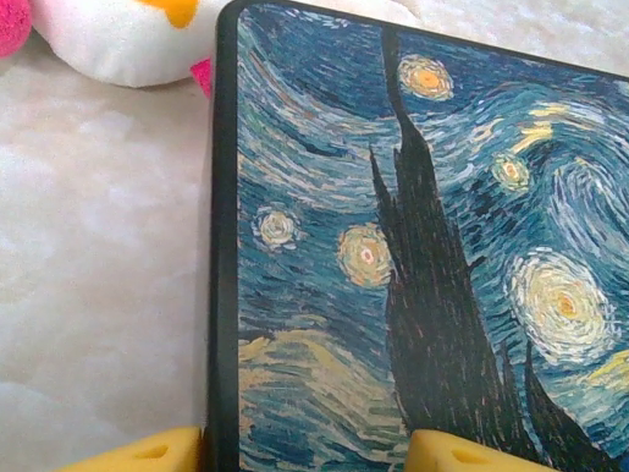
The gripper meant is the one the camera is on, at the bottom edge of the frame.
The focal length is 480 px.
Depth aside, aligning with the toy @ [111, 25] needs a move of 7.0 cm left and 7.9 cm up.
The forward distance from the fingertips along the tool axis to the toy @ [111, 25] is 11.8 cm.
